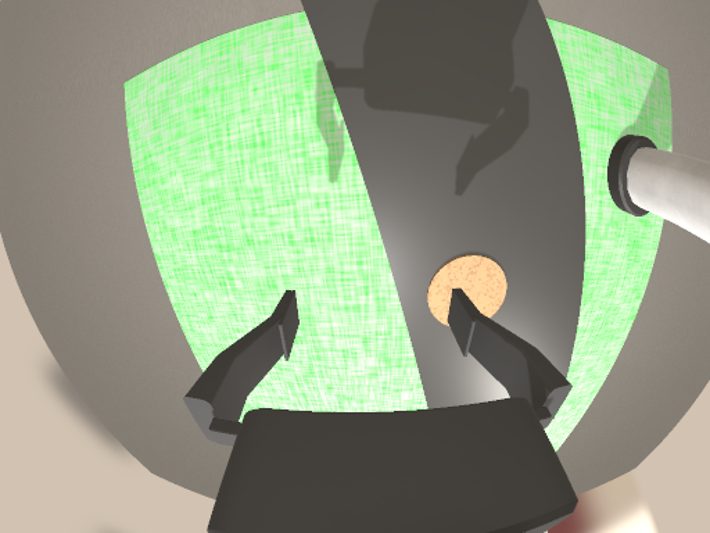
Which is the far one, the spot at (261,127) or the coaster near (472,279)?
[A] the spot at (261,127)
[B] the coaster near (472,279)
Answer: B
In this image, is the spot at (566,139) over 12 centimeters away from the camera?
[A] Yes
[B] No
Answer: A
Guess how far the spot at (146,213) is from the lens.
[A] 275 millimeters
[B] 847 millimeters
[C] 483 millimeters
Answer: A
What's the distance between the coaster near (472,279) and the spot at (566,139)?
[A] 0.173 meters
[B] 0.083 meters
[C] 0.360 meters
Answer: A
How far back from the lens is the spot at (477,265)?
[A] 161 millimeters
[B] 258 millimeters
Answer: B
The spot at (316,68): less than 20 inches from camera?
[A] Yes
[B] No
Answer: A
